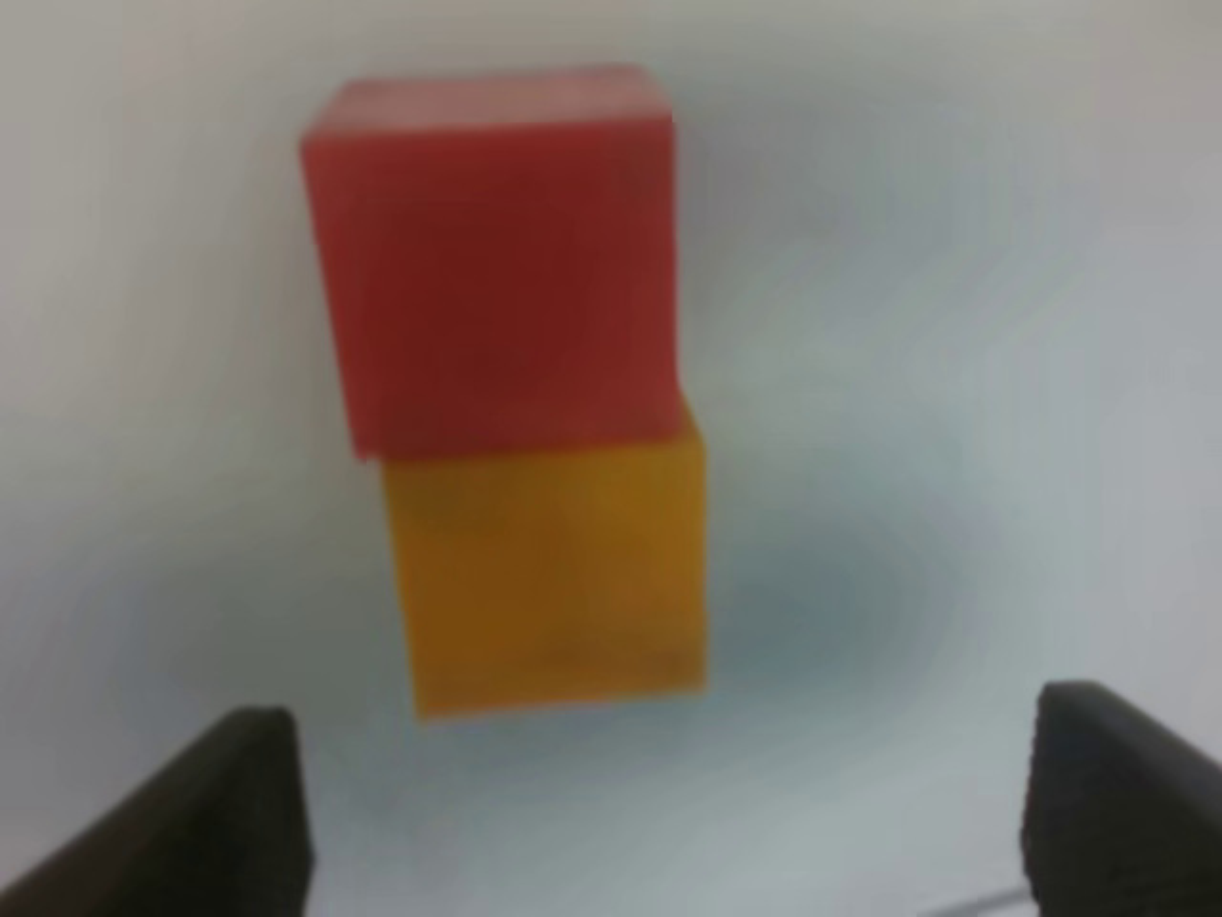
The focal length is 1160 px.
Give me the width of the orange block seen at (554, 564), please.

~4 cm

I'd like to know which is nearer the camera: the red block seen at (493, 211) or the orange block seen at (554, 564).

the red block

